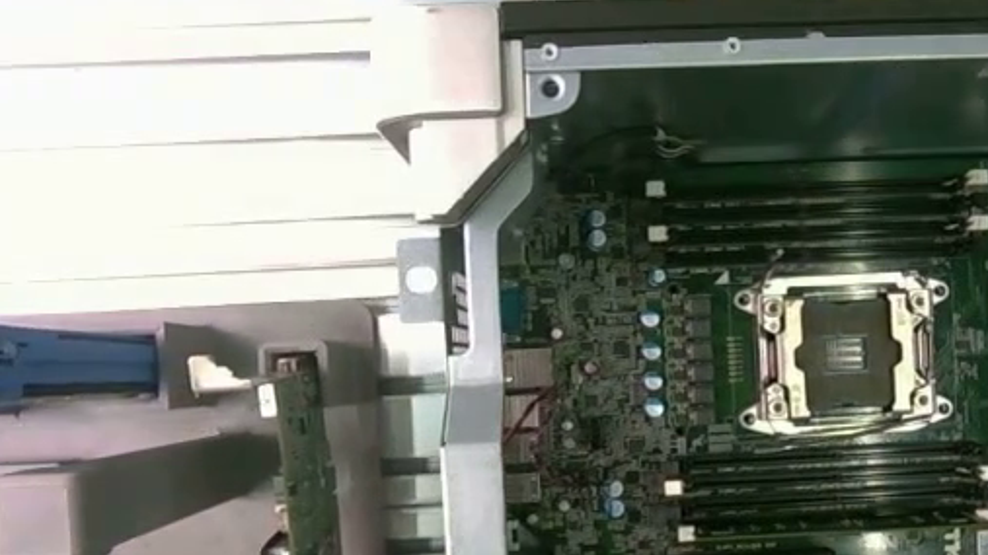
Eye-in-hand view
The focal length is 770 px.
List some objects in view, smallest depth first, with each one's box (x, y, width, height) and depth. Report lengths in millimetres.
- black cable: [551, 125, 143, 50], 313 mm
- blue plastic part: [499, 286, 27, 49], 351 mm

